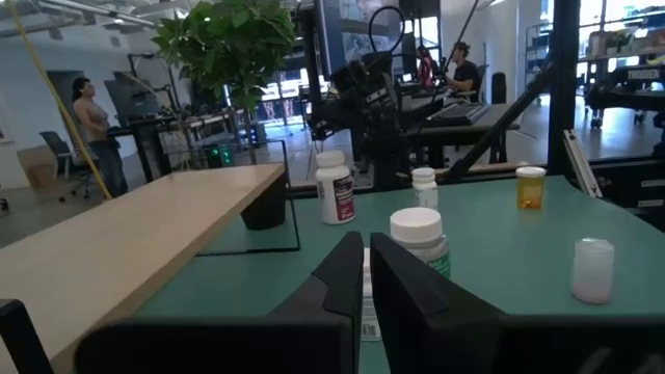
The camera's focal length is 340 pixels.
Can you tell me whether the surface at (37, 108) or the surface at (459, 189) is closer to the camera?
=> the surface at (459, 189)
How far are the surface at (459, 189) and the surface at (379, 259) from each other? Measure in centimetres.
=> 67.5 cm
If you stretched a string from the surface at (609, 217) straight to the surface at (204, 77), how long would it be? Measure in centimetres.
=> 69.7 cm
Work out whether the surface at (204, 77) or the surface at (379, 259) is the more distant one.
=> the surface at (204, 77)
